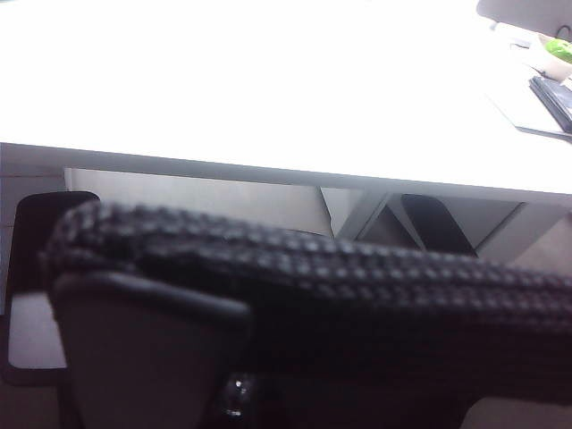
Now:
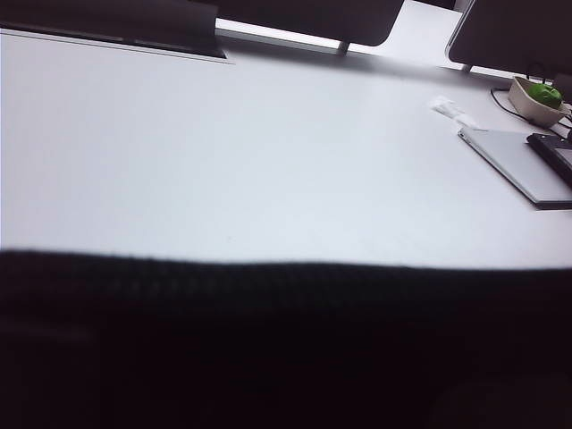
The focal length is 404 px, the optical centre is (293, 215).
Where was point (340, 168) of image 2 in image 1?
[343, 72]
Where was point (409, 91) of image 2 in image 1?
[429, 33]
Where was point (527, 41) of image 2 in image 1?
[553, 1]
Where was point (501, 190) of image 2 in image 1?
[488, 114]
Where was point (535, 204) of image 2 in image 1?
[518, 129]
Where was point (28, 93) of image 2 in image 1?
out of view
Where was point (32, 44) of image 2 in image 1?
out of view
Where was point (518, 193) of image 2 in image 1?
[504, 120]
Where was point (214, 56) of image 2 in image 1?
out of view
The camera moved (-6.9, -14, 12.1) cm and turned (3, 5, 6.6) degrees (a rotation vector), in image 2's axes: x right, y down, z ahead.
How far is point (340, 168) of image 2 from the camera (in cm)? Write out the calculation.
In image 1: (343, 72)
Lens distortion: small
With the camera's turn undone = (343, 72) rotated by (-3, -5, -6.6) degrees = (292, 93)
Shift in y = 93 - 168 = -75 px
Pixels from centre = 93 - 215 = -122 px
Depth = (focal length * move down - pixels from centre * move ahead) / shift = (404 * (-14) - (-122) * 12.1) / (-75) = (-5656 - (-1476.2)) / (-75) = -4179.8 / (-75) = 55.7 cm
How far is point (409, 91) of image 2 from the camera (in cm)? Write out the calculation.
In image 1: (429, 33)
Lens distortion: small
With the camera's turn undone = (429, 33) rotated by (-3, -5, -6.6) degrees = (369, 50)
Shift in y = 50 - 91 = -41 px
Pixels from centre = 50 - 215 = -165 px
Depth = (focal length * move down - pixels from centre * move ahead) / shift = (404 * (-14) - (-165) * 12.1) / (-41) = (-5656 - (-1996.5)) / (-41) = -3659.5 / (-41) = 89.3 cm
